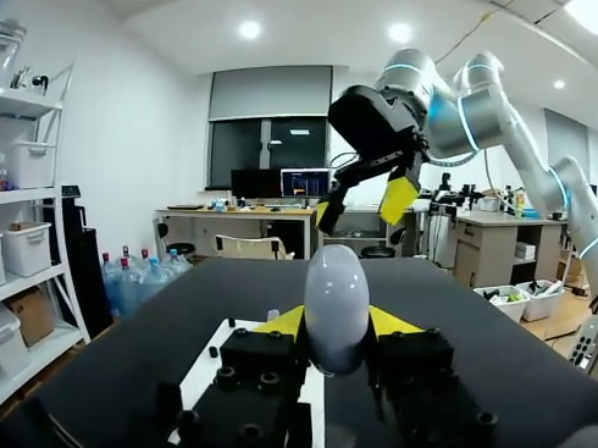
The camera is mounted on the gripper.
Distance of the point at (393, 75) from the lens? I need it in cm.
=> 31.1 centimeters
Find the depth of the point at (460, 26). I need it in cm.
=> 140.8 centimeters
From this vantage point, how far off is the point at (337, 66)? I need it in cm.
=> 268.5 centimeters
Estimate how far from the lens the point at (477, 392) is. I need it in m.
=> 0.186 meters
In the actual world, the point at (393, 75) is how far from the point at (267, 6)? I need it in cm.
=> 202.2 centimeters
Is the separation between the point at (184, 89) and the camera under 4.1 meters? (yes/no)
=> yes
